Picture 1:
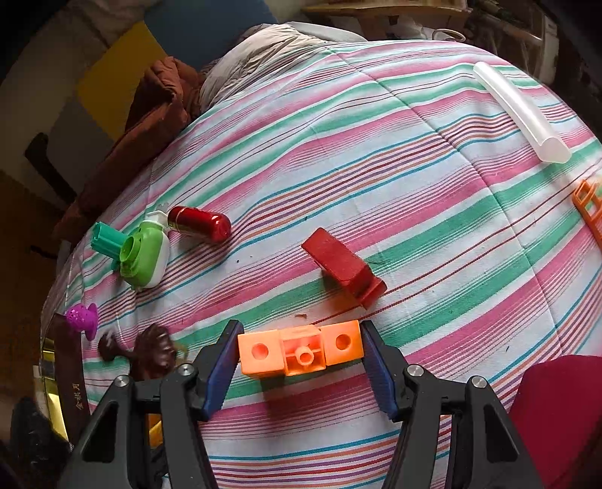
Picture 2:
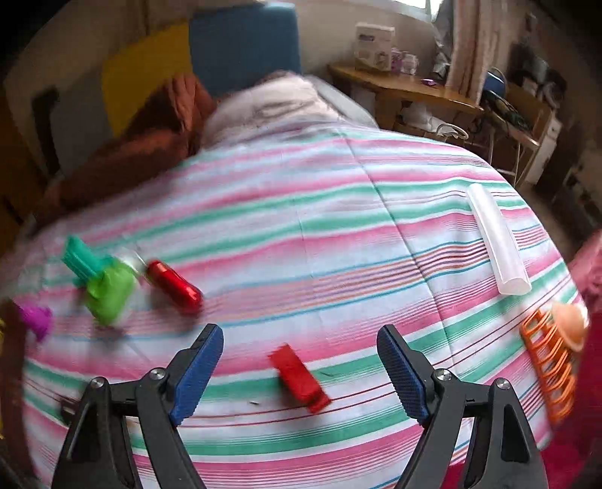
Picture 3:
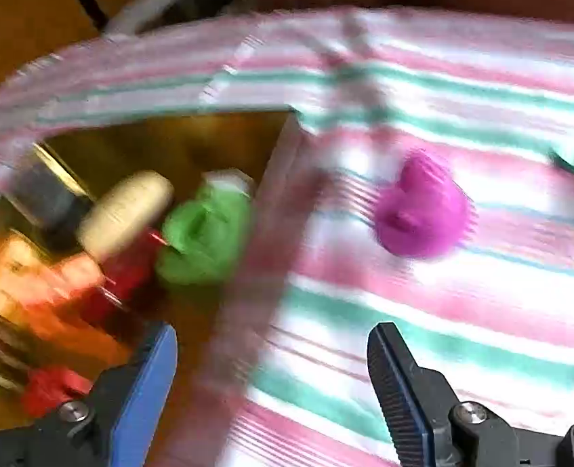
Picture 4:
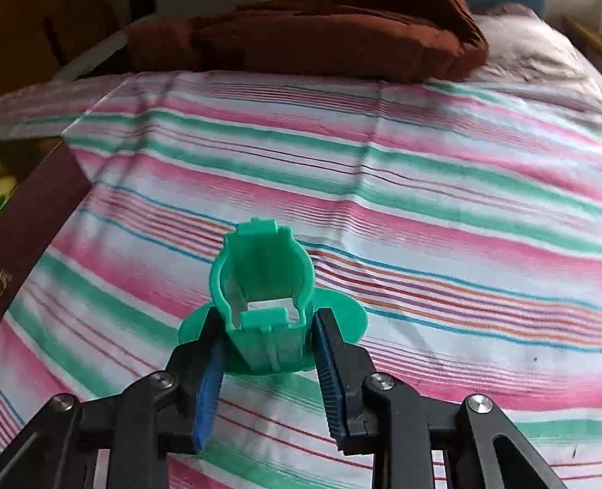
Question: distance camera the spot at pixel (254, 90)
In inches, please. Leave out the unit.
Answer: 12.5

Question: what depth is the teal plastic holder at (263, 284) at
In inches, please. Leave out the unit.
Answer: 4.5

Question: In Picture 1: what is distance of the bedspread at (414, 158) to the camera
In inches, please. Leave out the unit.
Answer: 5.8

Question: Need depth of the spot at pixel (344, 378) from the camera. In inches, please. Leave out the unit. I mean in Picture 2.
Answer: 5.8

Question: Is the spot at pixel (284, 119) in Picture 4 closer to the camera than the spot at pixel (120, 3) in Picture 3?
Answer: Yes

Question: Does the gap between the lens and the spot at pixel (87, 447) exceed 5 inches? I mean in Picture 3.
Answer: No

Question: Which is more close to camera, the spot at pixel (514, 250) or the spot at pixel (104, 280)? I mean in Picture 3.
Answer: spot at pixel (514, 250)

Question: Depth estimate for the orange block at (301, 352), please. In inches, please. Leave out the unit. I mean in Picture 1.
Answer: 3.9

